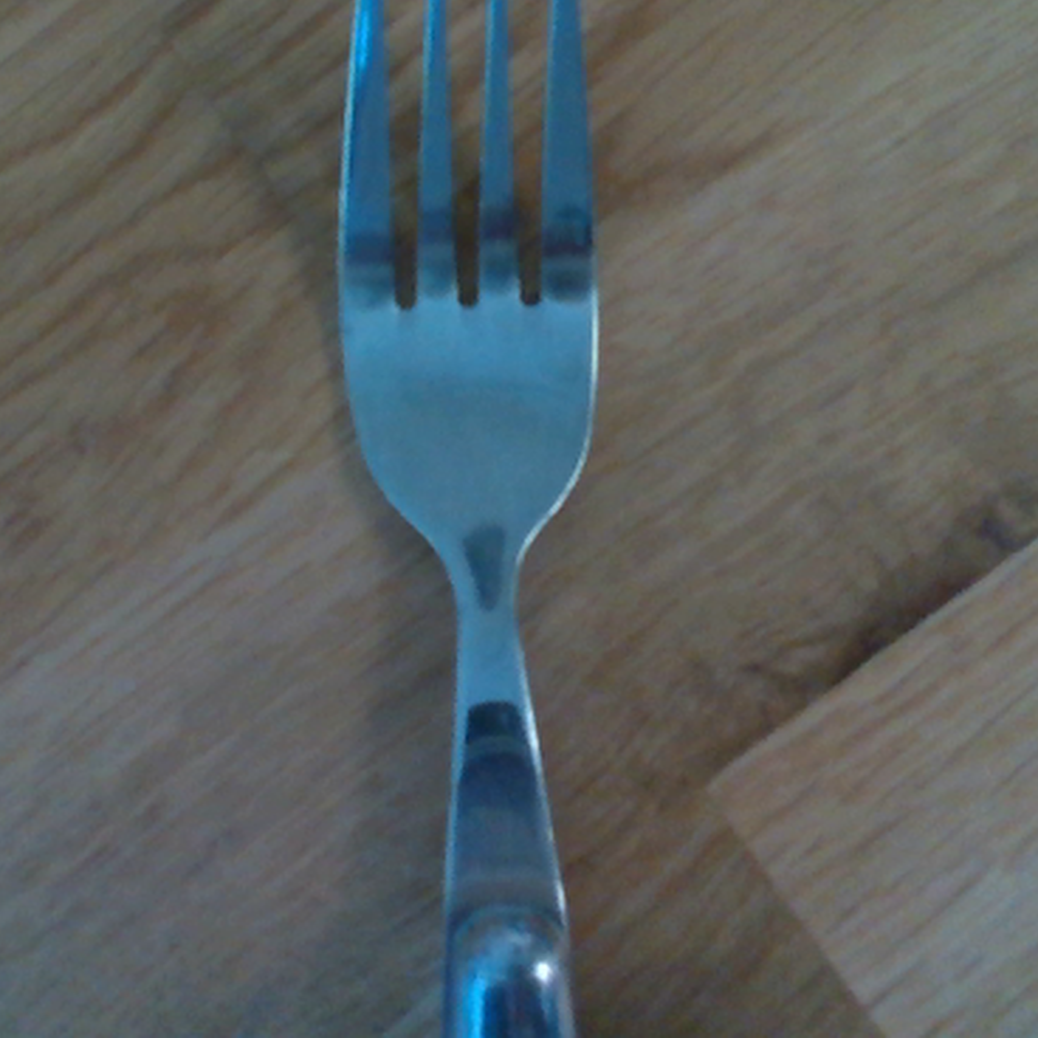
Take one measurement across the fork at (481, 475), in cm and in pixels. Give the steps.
Actual span: about 2.1 cm
Opposite edges: (373, 475), (579, 475)
Apparent span = 579 - 373 = 206 px
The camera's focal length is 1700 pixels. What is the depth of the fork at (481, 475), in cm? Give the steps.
Depth = focal length * actual span / apparent span = 1700 * 2.1 / 206 = 17.3 cm
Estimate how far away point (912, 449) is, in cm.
17.9
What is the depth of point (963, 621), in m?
0.176
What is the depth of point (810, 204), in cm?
18.3
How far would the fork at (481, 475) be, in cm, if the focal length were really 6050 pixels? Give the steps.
Depth = focal length * actual span / apparent span = 6050 * 2.1 / 206 = 61.7 cm
